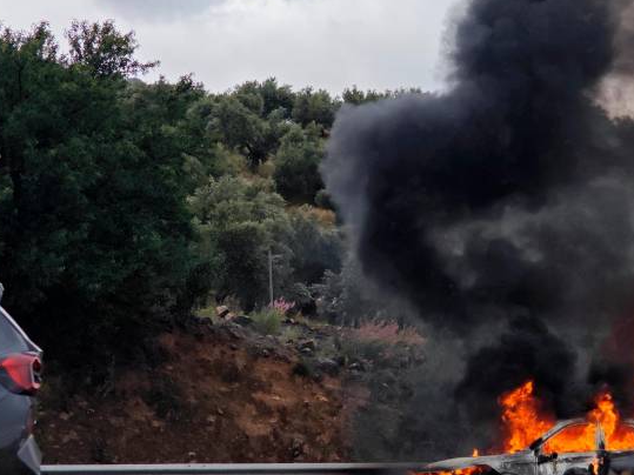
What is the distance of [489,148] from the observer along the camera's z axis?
20690 mm

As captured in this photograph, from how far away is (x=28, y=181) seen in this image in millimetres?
18882

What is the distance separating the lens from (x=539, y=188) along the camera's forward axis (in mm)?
20424

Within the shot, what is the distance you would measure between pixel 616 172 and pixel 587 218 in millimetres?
960

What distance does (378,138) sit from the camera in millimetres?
21277

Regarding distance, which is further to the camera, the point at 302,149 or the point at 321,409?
the point at 302,149

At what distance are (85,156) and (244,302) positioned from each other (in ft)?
43.4

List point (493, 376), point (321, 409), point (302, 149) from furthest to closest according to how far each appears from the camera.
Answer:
1. point (302, 149)
2. point (321, 409)
3. point (493, 376)

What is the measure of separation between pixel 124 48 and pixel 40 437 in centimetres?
710

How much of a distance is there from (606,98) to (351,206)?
4.93 meters

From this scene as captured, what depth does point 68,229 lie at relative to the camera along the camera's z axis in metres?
18.9

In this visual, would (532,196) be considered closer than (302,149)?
Yes

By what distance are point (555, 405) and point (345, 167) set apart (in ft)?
21.3

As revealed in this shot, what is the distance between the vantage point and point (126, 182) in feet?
64.6

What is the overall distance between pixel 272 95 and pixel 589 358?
52.7m

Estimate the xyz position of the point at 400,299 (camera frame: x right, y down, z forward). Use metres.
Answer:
(1.49, 1.10, 21.14)

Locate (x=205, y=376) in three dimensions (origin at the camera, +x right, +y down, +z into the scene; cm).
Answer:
(-207, 259, 2216)

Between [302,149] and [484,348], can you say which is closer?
[484,348]

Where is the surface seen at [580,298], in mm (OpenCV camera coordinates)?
(4403, 1013, 19726)

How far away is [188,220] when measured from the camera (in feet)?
69.0

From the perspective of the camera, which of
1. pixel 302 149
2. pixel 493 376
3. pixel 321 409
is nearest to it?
pixel 493 376

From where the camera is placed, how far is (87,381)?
20303 millimetres

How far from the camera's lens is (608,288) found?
19.7m
